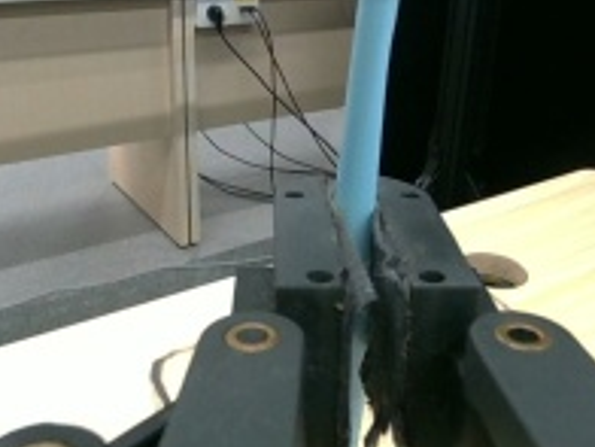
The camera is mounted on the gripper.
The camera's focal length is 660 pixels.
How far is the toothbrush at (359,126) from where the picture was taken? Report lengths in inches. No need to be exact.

4 in

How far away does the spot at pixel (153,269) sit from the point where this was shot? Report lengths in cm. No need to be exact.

171 cm

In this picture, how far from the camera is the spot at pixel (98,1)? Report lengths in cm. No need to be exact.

140 cm

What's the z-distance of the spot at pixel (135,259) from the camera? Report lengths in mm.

1746 mm

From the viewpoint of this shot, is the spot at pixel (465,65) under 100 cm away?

no

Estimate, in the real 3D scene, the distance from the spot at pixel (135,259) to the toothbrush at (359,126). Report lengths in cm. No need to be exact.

171 cm

